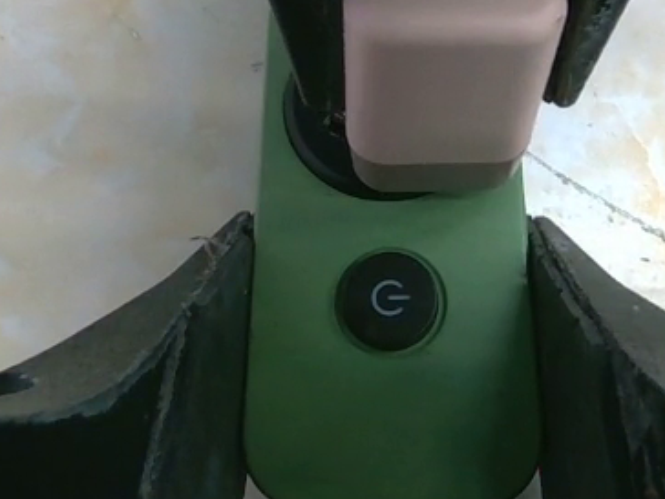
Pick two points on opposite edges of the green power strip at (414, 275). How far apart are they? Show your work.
Real span ≈ 4.3 cm
Endpoints: (256, 268), (524, 280)
Span in the image = √((524 - 256)² + (280 - 268)²) = 268 px
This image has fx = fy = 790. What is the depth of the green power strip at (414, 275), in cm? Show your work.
Depth = focal length · real span / span in the image = 790 · 4.3 / 268 = 12.7 cm
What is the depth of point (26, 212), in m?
0.162
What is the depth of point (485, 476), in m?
0.116
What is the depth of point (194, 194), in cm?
16.5
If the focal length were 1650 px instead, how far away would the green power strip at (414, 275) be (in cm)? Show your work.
Depth = focal length · real span / span in the image = 1650 · 4.3 / 268 = 26.5 cm
